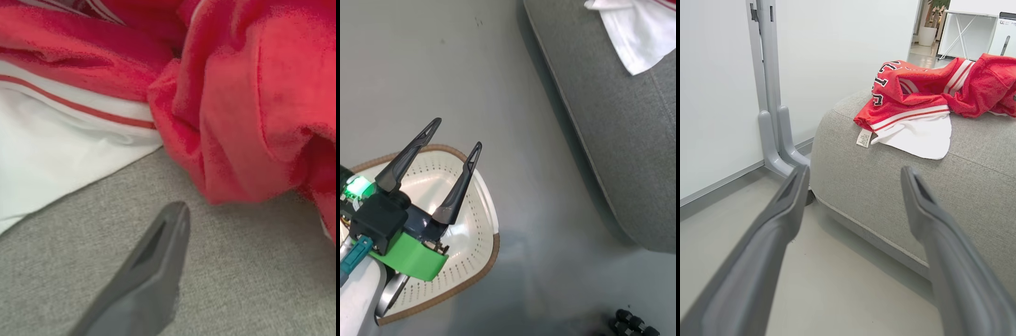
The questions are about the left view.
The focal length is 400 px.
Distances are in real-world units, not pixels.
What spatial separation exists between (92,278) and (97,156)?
0.053 metres

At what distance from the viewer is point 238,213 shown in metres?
0.153

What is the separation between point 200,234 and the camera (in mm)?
149

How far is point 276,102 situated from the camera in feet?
0.341

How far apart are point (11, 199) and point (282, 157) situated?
10.7cm

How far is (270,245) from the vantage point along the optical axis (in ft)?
0.468

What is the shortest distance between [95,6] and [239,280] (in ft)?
0.414

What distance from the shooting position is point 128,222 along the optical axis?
159mm

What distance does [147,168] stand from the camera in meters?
0.175

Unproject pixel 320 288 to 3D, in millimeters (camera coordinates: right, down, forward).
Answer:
(52, 42, 131)

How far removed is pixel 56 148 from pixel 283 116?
0.349 feet

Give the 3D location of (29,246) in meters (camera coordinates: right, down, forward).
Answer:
(-0.050, 0.029, 0.162)

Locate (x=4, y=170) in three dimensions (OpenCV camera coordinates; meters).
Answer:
(-0.061, 0.001, 0.169)

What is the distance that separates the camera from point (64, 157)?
17.6cm

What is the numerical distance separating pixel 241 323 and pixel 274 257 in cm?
2.8

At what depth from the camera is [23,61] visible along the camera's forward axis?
176 millimetres

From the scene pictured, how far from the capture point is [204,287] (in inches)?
5.32

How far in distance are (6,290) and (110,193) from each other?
0.050 meters
